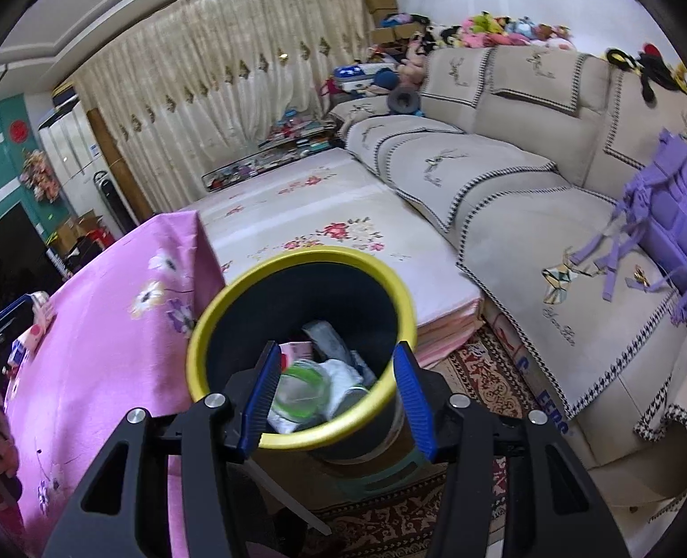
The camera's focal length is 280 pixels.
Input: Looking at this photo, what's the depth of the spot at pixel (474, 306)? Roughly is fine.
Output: It's 32 inches away.
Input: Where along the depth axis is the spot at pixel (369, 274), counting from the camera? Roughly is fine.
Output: Depth: 12 inches.
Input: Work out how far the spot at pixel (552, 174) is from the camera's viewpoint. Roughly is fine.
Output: The spot at pixel (552, 174) sits about 30 inches away.
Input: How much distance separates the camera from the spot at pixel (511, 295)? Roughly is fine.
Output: Depth: 24 inches.
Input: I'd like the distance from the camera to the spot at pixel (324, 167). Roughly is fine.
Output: The camera is 76 inches from the spot at pixel (324, 167).
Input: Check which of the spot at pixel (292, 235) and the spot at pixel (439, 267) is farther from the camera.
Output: My answer is the spot at pixel (292, 235).
